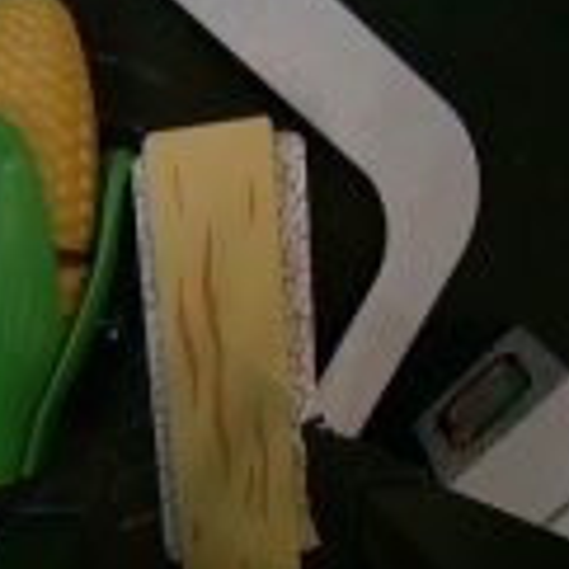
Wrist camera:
### Which of the surface at (340, 72) and the egg sushi @ (218, 369) is the camera farther from?
The more distant is the surface at (340, 72).

### distance camera the surface at (322, 39)
A rough figure will do.
Its depth is about 158 mm.

### the surface at (181, 209) further than 70 mm from cam
(yes/no)
yes

### How far does the surface at (185, 251) lie from the point of view of this shot? A rough figure will do.
The surface at (185, 251) sits about 132 mm away.

### How much distance separates the camera from the surface at (185, 331)? A rough figure will do.
Close to 134 mm.

### Looking at this photo, what's the depth of the surface at (232, 543)? A rough figure will do.
That's 139 mm.

